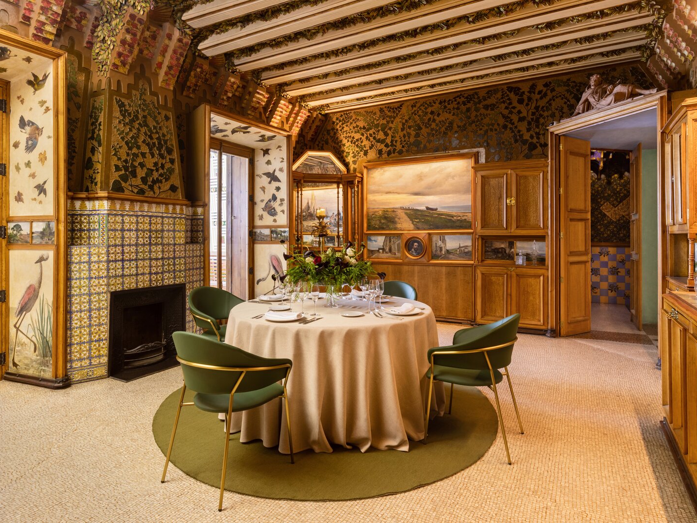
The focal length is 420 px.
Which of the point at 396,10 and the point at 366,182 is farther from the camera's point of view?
the point at 366,182

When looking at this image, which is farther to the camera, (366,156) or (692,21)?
(366,156)

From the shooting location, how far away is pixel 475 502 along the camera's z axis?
2238 mm

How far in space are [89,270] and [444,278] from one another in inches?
204

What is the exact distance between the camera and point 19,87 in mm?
3999

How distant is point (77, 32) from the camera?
13.4 feet

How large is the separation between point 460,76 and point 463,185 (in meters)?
1.70

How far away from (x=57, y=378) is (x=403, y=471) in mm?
3347

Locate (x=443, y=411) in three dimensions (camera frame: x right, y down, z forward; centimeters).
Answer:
(73, 117, 331)

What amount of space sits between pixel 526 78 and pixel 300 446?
229 inches

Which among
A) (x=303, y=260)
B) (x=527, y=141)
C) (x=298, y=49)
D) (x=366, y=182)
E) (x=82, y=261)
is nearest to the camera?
(x=303, y=260)

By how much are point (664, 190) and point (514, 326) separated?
11.6 feet

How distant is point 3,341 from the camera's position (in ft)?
13.3

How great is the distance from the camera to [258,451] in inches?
108

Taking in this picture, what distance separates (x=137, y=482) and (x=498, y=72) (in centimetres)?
620

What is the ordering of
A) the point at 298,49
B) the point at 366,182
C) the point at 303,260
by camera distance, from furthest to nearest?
the point at 366,182
the point at 298,49
the point at 303,260

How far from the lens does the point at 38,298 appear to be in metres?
3.91

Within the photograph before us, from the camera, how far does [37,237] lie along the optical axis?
3.91 meters

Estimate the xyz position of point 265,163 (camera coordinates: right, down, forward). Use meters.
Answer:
(-1.31, -1.54, 6.58)

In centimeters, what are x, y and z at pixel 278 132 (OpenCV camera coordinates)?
(-103, -191, 618)

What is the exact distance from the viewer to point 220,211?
6.42m

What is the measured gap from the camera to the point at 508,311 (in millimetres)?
6583

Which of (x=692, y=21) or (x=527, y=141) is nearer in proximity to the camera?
(x=692, y=21)
